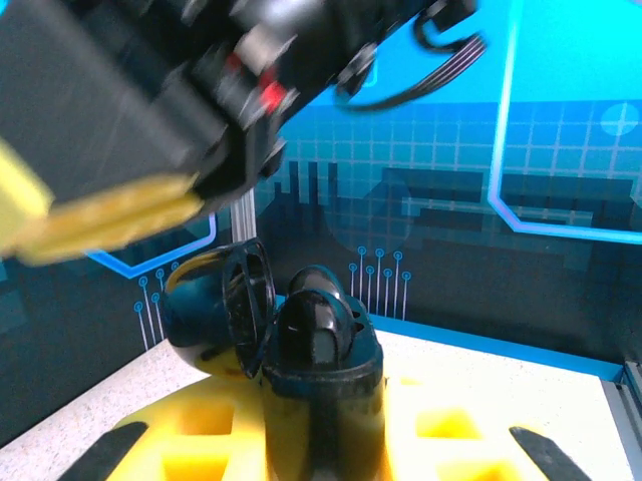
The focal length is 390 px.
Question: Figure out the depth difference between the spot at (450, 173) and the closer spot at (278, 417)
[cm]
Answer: Around 60.4 cm.

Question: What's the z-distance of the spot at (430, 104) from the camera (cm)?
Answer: Around 64.7 cm.

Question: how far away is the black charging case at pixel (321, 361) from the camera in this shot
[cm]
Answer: Around 6.0 cm.

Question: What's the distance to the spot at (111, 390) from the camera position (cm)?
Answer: Around 58.2 cm.

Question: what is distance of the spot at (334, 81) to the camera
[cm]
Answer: Around 14.7 cm.

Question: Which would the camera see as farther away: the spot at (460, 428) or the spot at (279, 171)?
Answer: The spot at (279, 171).

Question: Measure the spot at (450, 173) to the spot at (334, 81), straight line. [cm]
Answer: Around 56.4 cm.

